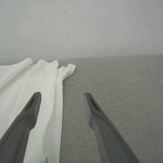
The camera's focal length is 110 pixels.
- What's the range from the camera to the pale wall at 63,27? Reply in plain English.
- It's about 45.4 cm away.
- What depth does the camera see the surface at 3,36 at? Reply in plain English.
- Roughly 45.5 cm.
- Checking: how far is the surface at 58,72 from my camera right now? Reply in plain English.
- About 30.7 cm from the camera.
- Which object has the greater depth, the surface at 130,79 or the surface at 144,44? Reply in plain English.
- That would be the surface at 144,44.
- Which is further off, the surface at 108,27 or the surface at 28,64? Reply in plain English.
- I'd go with the surface at 108,27.
- Judge whether the surface at 113,48 lies more than 70 cm away from the camera.
- No
